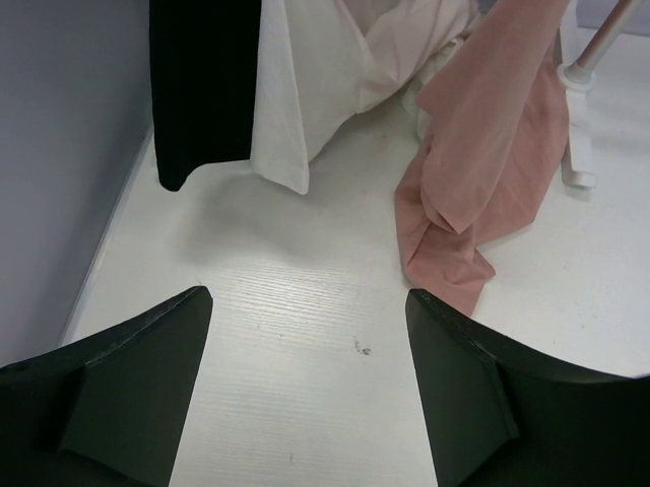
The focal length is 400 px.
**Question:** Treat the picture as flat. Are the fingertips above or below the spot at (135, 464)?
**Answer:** above

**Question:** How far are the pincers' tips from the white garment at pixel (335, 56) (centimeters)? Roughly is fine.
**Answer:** 24 cm

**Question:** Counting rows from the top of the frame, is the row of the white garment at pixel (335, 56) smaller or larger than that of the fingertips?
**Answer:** smaller

